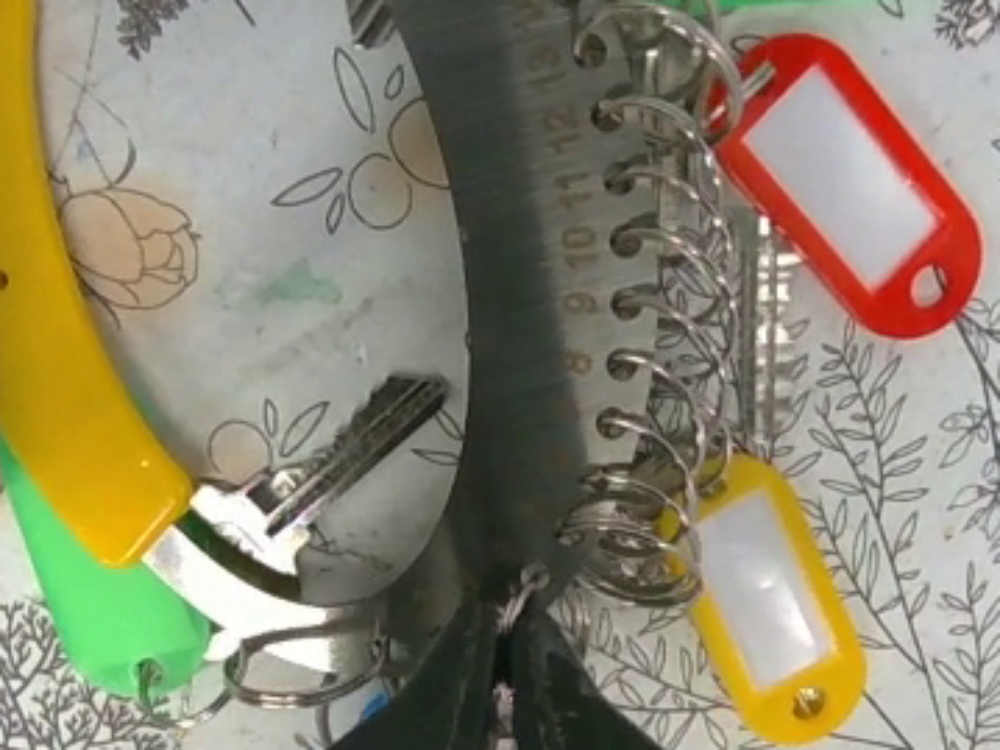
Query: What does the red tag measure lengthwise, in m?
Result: 0.047 m
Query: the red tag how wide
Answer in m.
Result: 0.021 m
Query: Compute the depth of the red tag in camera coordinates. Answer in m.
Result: 0.147 m
